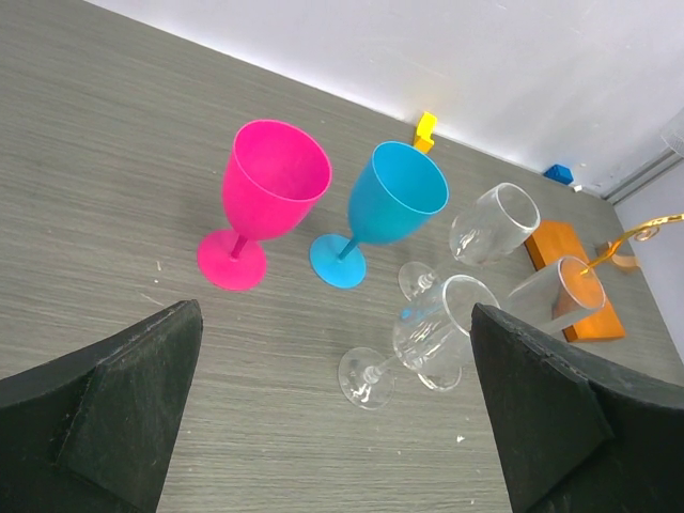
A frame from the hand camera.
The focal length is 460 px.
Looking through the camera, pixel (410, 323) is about 15 inches away.
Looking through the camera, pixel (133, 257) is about 18 inches away.
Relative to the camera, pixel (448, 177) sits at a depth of 30 inches.
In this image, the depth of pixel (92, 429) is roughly 3 inches.
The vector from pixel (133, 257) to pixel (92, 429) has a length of 16 inches.
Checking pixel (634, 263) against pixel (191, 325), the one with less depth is pixel (191, 325).
